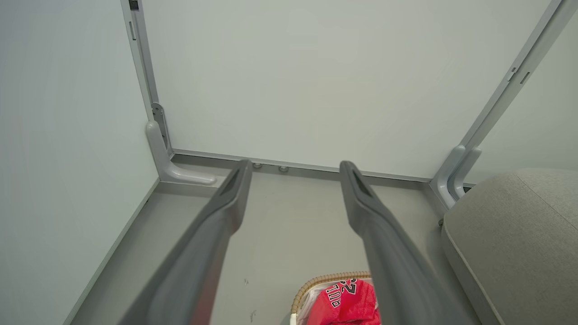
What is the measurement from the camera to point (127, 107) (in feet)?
1.41

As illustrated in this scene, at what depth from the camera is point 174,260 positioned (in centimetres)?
6.1

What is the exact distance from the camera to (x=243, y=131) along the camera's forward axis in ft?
2.21

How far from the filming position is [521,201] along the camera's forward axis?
41.7 centimetres

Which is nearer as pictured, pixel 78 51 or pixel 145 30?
pixel 78 51

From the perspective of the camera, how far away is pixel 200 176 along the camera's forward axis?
0.62 metres

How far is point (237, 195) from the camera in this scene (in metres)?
0.09

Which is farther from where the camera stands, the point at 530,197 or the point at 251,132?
the point at 251,132

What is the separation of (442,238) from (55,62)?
0.86 meters

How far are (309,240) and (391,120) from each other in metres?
0.42

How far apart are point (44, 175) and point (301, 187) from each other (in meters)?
0.63

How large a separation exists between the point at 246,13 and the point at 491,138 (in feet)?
2.73

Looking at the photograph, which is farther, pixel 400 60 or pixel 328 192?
pixel 328 192

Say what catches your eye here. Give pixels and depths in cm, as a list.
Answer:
- seat (519, 244): 39.4 cm

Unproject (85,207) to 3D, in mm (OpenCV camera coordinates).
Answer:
(-340, 90, 350)

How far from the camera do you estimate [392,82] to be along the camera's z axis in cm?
58.7

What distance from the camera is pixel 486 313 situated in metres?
0.44

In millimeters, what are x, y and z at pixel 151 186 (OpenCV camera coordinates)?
(-363, 85, 566)
